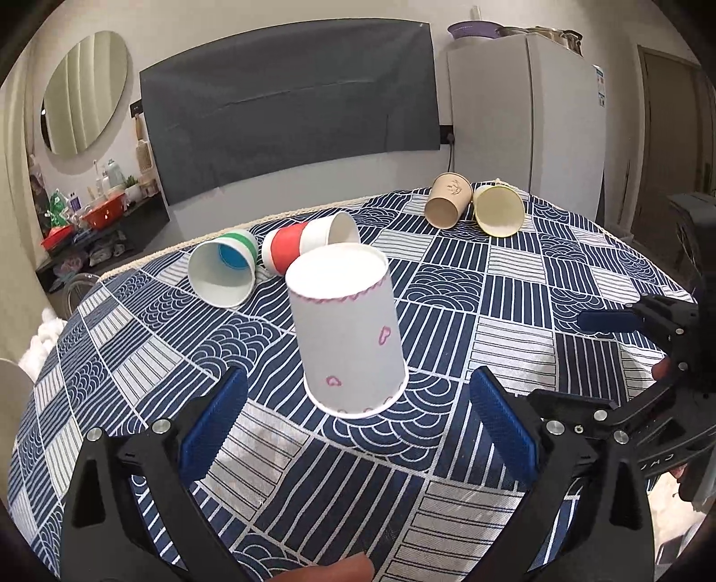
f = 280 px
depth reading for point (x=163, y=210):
87 cm
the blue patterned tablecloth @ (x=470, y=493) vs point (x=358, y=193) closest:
the blue patterned tablecloth @ (x=470, y=493)
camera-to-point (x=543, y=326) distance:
21 cm
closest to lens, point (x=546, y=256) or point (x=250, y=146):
point (x=546, y=256)
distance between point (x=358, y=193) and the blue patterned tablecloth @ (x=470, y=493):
110 cm
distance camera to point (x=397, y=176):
107 cm
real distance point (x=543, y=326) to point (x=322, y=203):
99 cm
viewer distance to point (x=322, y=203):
107 cm
